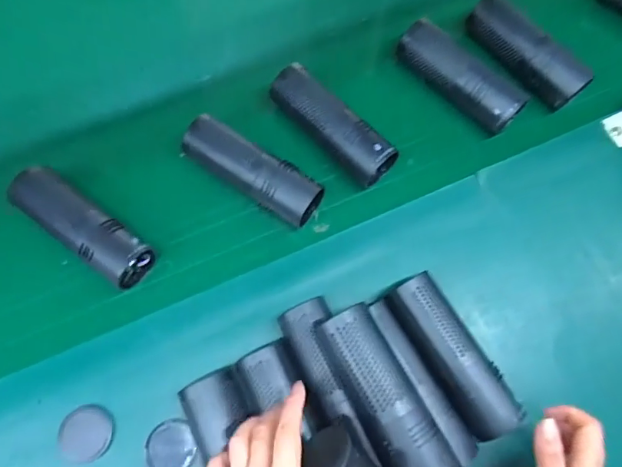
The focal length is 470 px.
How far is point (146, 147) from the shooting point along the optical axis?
0.579m

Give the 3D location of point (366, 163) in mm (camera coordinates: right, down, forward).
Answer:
(61, -78, 520)

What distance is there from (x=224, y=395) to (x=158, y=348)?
4.11 inches

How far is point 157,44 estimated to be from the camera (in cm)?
60.5

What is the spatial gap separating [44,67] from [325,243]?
16.97 inches

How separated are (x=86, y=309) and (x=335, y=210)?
30.0 centimetres

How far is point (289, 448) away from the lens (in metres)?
0.351

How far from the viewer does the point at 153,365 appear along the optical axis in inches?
19.71

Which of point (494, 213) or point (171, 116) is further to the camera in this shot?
point (171, 116)

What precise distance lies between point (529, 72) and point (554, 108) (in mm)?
57

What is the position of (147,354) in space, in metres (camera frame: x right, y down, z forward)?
(-0.174, 0.129, 0.504)

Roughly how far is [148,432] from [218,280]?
0.552 feet

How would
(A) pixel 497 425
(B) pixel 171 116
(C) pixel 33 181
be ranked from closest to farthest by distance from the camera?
1. (A) pixel 497 425
2. (C) pixel 33 181
3. (B) pixel 171 116

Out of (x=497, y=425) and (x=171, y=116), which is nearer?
(x=497, y=425)

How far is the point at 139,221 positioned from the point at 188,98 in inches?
6.92

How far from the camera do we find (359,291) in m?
0.536

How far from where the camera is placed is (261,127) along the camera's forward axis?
1.931 ft

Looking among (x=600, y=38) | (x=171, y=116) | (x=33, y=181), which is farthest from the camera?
(x=600, y=38)

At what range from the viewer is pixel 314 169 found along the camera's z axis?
0.567 meters

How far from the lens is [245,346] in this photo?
1.676 ft

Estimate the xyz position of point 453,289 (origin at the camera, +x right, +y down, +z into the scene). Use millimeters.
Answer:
(160, 63, 530)

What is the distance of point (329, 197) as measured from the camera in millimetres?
565

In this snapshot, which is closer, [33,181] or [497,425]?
[497,425]
